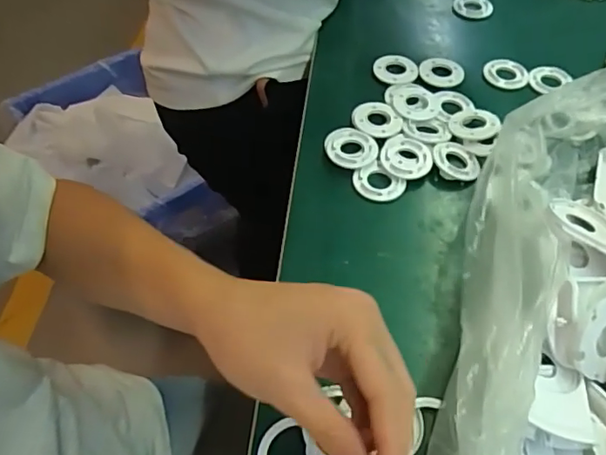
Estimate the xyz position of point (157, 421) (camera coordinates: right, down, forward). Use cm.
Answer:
(-13.5, 17.9, 49.1)

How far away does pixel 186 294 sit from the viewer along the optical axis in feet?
0.961

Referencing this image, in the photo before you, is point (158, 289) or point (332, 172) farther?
point (332, 172)

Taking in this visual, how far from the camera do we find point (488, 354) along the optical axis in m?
0.298

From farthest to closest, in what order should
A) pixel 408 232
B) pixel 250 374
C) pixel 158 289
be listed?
1. pixel 408 232
2. pixel 158 289
3. pixel 250 374

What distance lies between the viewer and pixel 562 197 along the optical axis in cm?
42.8

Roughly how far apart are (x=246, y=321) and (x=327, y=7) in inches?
17.43

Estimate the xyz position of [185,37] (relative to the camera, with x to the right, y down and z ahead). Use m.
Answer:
(-0.124, -0.200, 0.558)

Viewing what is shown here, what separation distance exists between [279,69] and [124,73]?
108.9cm

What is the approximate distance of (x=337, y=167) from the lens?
0.467 m

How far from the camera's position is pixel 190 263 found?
0.306 metres

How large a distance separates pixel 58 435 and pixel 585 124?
52.7 centimetres

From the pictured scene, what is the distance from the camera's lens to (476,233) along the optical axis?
0.375 meters

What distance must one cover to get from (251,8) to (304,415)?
41.0cm

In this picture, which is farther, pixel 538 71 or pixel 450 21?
pixel 450 21

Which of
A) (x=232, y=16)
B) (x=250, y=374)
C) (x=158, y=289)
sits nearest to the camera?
(x=250, y=374)

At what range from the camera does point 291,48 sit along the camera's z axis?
0.559m

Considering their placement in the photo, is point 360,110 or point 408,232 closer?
point 408,232

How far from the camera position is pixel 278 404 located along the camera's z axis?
0.834 feet

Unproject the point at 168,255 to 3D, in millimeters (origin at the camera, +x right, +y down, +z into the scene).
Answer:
(-80, 17, 315)

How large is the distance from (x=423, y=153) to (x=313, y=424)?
286 millimetres

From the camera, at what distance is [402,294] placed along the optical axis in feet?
1.310

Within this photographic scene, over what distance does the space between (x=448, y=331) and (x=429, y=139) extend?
18.1 centimetres
